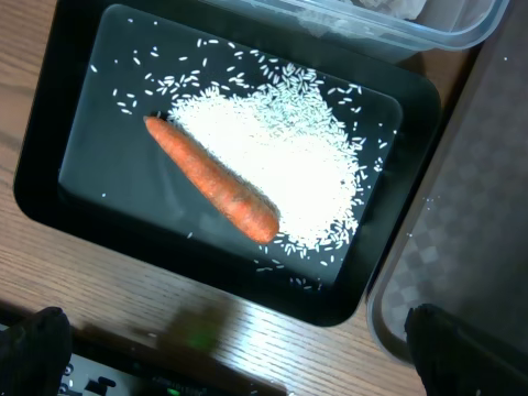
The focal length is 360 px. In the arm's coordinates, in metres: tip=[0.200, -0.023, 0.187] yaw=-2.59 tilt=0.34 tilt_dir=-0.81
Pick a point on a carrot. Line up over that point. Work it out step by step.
Carrot: pixel (244, 208)
Where the gripper would land: (251, 215)
Offset right in the image: about -0.006 m
Offset up in the image: about 0.005 m
Image right, in the arm's axes = (cos(yaw), sin(yaw)) = (cos(-2.59), sin(-2.59)) = (-0.852, -0.524)
Image up, in the arm's axes = (-sin(yaw), cos(yaw)) = (0.524, -0.852)
Move = offset right * image right + offset up * image up = -0.006 * (-0.852, -0.524) + 0.005 * (0.524, -0.852) = (0.008, -0.001) m
Target = tip + move = (0.200, -0.023) + (0.008, -0.001) = (0.208, -0.024) m
Distance to move = sqrt(0.008^2 + (-0.001)^2) = 0.008 m
Lined up before moving (within 0.02 m)? 0.008 < 0.02, so yes
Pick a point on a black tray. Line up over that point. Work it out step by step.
Black tray: pixel (68, 197)
Where the gripper would land: (251, 215)
Offset right in the image: about -0.158 m
Offset up in the image: about 0.008 m
Image right, in the arm's axes = (cos(yaw), sin(yaw)) = (cos(-2.59), sin(-2.59)) = (-0.852, -0.524)
Image up, in the arm's axes = (-sin(yaw), cos(yaw)) = (0.524, -0.852)
Move = offset right * image right + offset up * image up = -0.158 * (-0.852, -0.524) + 0.008 * (0.524, -0.852) = (0.139, 0.076) m
Target = tip + move = (0.200, -0.023) + (0.139, 0.076) = (0.339, 0.053) m
Distance to move = sqrt(0.139^2 + 0.076^2) = 0.158 m
Lined up before moving (within 0.02 m)? 0.158 >= 0.02, so no
